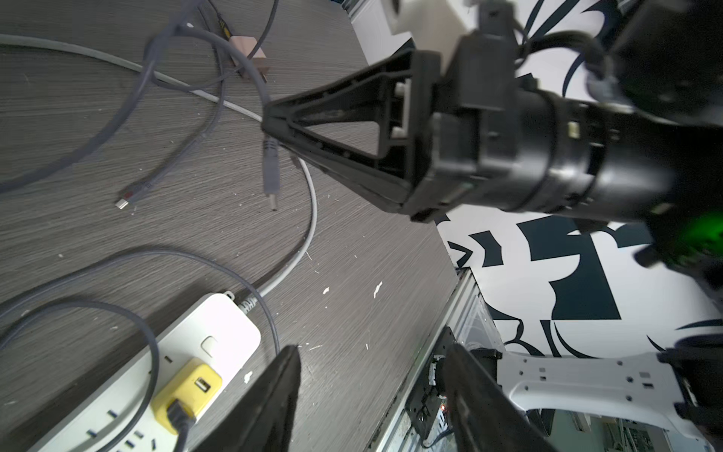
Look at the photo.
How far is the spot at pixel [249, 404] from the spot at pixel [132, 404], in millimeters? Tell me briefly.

Straight-line distance, the spot at pixel [249, 404] to the spot at pixel [132, 404]: 220 millimeters.

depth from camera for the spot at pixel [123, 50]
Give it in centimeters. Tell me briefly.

The depth of the spot at pixel [123, 50] is 28 centimeters.

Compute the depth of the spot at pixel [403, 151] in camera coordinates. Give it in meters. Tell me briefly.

Relative to the camera, the spot at pixel [403, 151] sits at a depth of 0.11 meters.

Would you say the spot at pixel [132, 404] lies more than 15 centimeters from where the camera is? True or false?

True.

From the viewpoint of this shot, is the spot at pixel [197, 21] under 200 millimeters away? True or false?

False.

